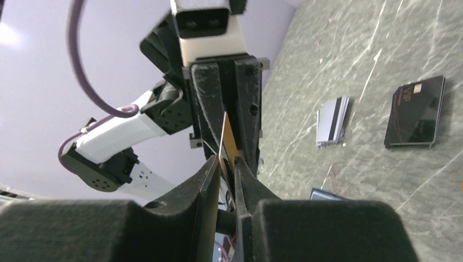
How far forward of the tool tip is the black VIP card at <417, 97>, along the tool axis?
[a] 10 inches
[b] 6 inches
b
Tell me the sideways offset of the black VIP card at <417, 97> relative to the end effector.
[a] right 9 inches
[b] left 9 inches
a
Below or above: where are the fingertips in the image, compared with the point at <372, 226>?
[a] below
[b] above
b
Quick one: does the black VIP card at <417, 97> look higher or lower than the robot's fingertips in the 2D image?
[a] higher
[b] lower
a
